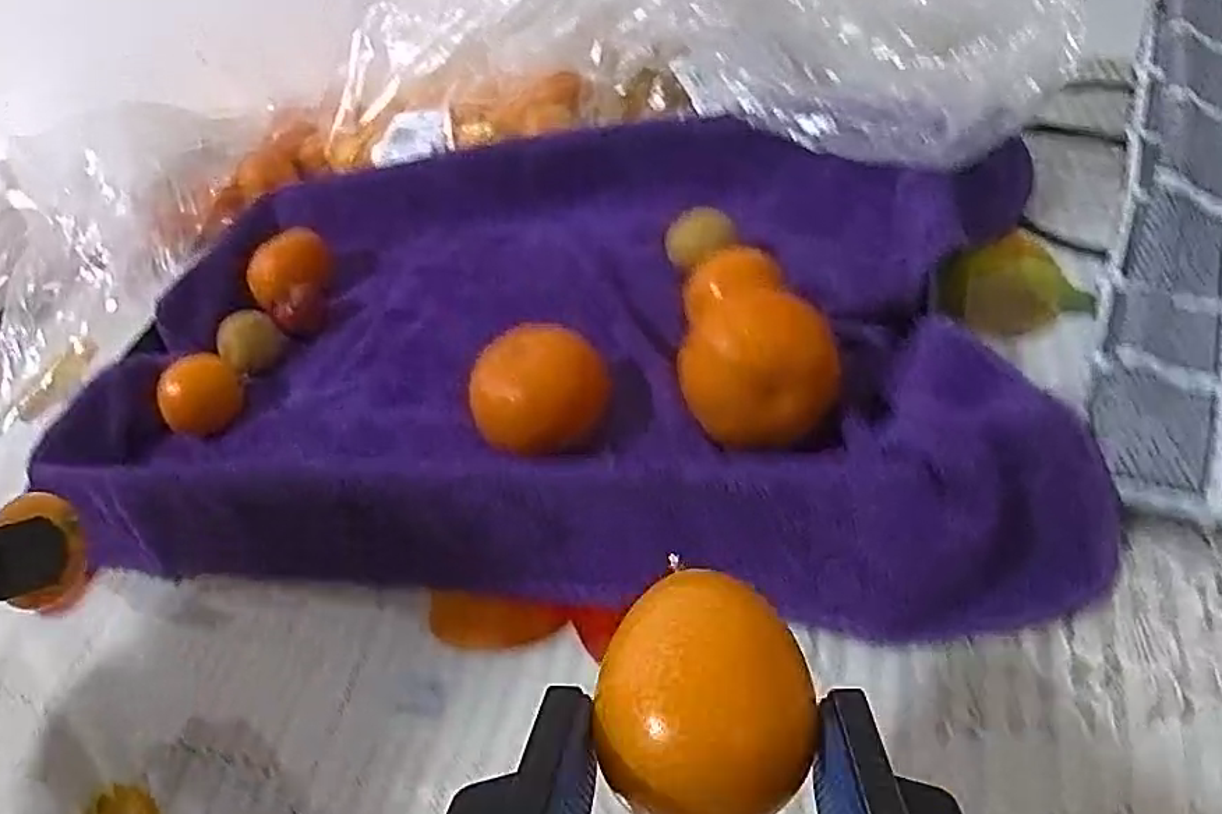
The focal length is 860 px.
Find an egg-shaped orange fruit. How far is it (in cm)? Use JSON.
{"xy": [702, 701], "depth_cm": 11.0}
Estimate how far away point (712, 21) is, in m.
0.340
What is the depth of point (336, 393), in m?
0.300
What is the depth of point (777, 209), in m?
0.325
